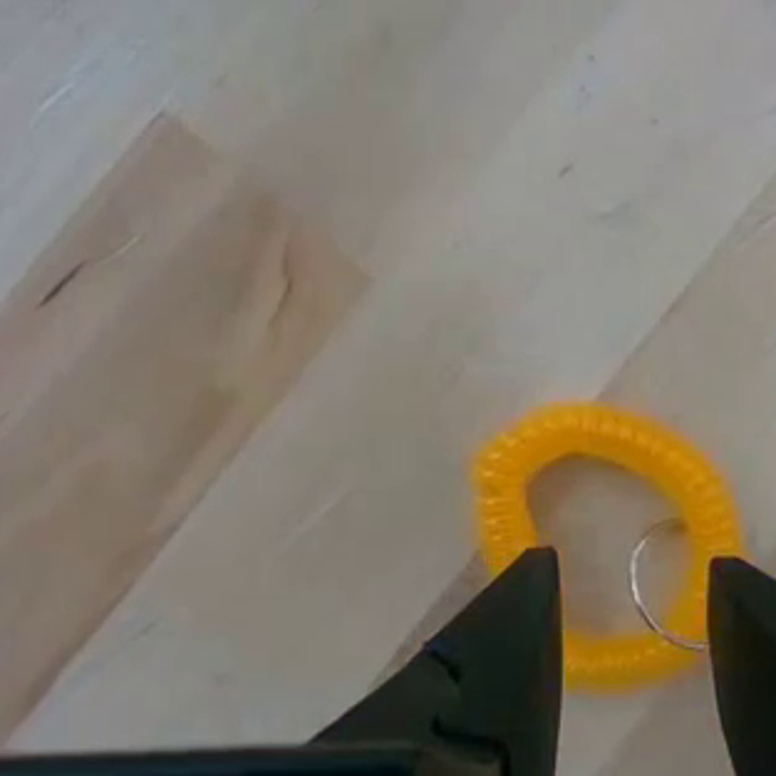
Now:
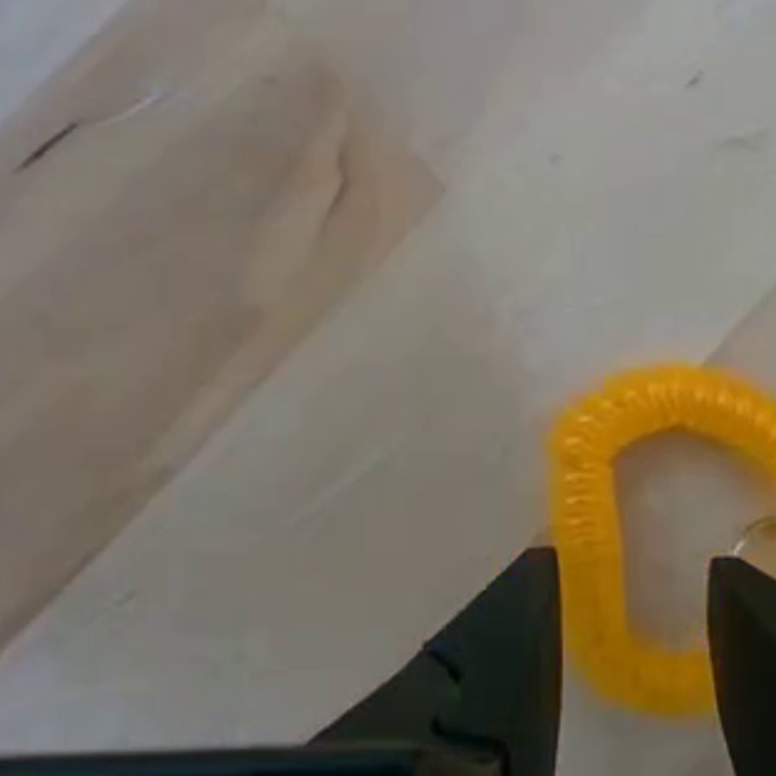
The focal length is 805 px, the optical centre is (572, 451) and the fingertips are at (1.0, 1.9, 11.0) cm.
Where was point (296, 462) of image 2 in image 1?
[272, 509]
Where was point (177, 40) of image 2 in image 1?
[152, 192]
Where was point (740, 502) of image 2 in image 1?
[637, 509]
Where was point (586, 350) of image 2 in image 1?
[495, 398]
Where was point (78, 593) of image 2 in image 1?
[111, 628]
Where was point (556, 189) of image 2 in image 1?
[462, 268]
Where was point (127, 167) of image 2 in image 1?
[122, 293]
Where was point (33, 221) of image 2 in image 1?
[54, 343]
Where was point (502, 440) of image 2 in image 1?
[431, 476]
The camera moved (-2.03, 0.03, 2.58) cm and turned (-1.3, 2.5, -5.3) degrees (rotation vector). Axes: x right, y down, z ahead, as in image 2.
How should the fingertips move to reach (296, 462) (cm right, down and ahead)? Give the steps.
Same point in image 1: (272, 509)
Lens distortion: small
Without the rotation = (272, 509) rotated by (1.3, -2.5, 5.3) degrees = (228, 462)
Shift in x = 228 - 296 = -68 px
Pixels from centre = 228 - 572 = -344 px
Depth = (focal length * move right - pixels from centre * move ahead) / shift = (805 * (-2.03) - (-344) * 2.58) / (-68) = (-1634.15 - (-887.52)) / (-68) = -746.63 / (-68) = 11.0 cm
Right of the camera = (x - centre x) * depth / focal length = (296 - 572) * 11.0 / 805 = -3.8 cm
Down from the camera = (y - centre y) * depth / focal length = (462 - 451) * 11.0 / 805 = 0.2 cm
From the fingertips = (right, down, depth) - fingertips = (-3.8, 0.2, 11.0) - (1.0, 1.9, 11.0) = (-4.8, -1.7, 0.0) cm
If I closed now, would that point be between the fingertips? maybe
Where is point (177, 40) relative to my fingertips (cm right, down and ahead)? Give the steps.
Same point in image 1: (152, 192)
Lens distortion: small
Without the rotation = (152, 192) rotated by (1.3, -2.5, 5.3) degrees = (130, 125)
Shift in y = 125 - 40 = 85 px
Pixels from centre = 125 - 451 = -326 px
Depth = (focal length * move down - pixels from centre * move ahead) / shift = (805 * 0.03 - (-326) * 2.58) / 85 = (24.15 - (-841.08)) / 85 = 865.23 / 85 = 10.2 cm
Right of the camera = (x - centre x) * depth / focal length = (177 - 572) * 10.2 / 805 = -5.0 cm
Down from the camera = (y - centre y) * depth / focal length = (40 - 451) * 10.2 / 805 = -5.2 cm
From the fingertips = (right, down, depth) - fingertips = (-5.0, -5.2, 10.2) - (1.0, 1.9, 11.0) = (-6.0, -7.1, -0.8) cm
If I closed now, would that point be between the fingertips? no
